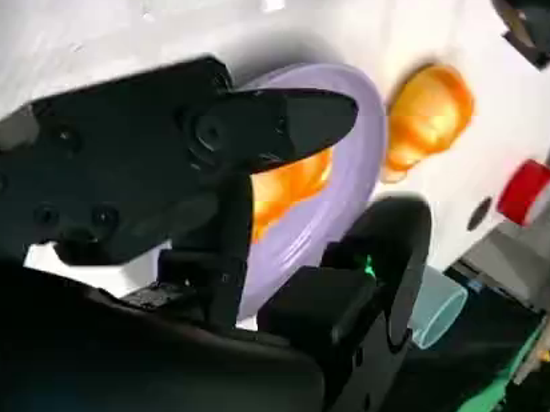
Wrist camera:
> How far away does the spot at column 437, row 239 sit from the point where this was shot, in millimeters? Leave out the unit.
651
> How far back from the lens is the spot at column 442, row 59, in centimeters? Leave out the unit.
42.8
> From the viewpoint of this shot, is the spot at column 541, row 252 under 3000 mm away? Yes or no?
Yes
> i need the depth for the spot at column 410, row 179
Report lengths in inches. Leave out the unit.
19.8
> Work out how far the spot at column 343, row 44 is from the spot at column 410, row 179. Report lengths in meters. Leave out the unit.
0.204
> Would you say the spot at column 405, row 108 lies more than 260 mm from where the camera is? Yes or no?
Yes
